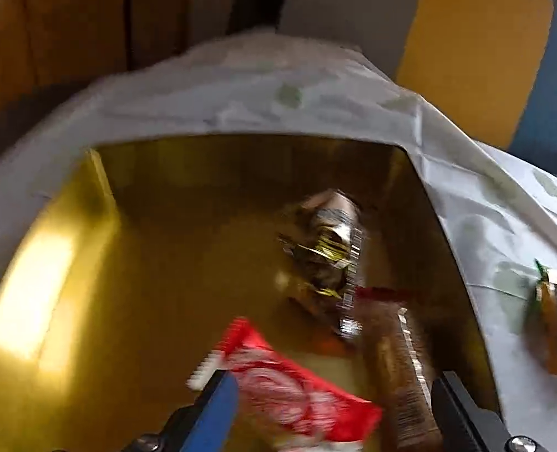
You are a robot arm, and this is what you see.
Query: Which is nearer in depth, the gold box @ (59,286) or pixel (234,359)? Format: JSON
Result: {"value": "pixel (234,359)"}
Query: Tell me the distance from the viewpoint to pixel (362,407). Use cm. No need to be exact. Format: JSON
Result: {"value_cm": 15}
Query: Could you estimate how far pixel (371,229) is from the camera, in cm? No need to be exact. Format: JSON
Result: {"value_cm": 27}
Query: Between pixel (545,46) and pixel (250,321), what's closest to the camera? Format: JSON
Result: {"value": "pixel (250,321)"}
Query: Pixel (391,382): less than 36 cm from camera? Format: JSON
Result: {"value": true}
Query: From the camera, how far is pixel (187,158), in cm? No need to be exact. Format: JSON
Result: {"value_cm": 29}
